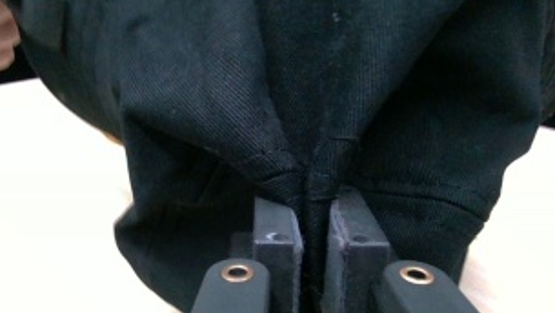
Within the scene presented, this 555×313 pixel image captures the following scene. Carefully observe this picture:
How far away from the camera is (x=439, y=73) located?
9.5 centimetres

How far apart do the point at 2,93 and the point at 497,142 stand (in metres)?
0.633

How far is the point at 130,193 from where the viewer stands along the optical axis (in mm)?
318

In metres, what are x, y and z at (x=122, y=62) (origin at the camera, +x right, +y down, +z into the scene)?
(-0.041, -0.025, 0.106)

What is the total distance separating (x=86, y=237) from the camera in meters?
0.267

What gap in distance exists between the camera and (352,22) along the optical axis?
0.082 meters

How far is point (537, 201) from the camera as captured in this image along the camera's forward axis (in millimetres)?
327

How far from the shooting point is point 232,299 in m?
0.060

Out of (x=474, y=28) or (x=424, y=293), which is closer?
(x=424, y=293)

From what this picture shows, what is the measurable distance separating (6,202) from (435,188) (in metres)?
0.329

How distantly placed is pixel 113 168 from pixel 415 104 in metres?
0.320

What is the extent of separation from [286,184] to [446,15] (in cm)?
4.7

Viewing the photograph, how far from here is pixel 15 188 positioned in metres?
0.322

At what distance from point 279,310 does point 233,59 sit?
0.052 meters

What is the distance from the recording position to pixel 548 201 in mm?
327

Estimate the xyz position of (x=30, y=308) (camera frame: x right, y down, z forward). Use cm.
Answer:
(-13.8, 8.5, 20.9)

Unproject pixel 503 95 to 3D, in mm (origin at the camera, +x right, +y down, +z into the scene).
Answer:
(52, -14, 93)

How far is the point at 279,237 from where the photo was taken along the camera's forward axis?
76 millimetres

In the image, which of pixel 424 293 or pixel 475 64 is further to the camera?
pixel 475 64

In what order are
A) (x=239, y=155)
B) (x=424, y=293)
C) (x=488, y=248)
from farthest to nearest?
(x=488, y=248) > (x=239, y=155) > (x=424, y=293)

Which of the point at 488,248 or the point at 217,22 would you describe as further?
the point at 488,248

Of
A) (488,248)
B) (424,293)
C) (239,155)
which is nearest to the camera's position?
(424,293)
